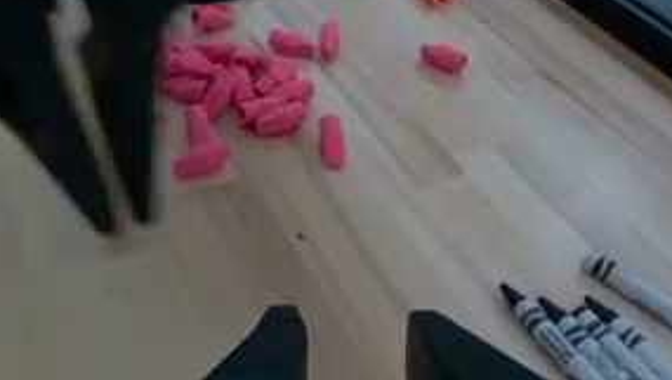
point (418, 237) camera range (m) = 0.31
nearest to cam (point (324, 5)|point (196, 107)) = point (196, 107)
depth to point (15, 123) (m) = 0.23
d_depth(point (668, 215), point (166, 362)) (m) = 0.09
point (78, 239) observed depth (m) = 0.29
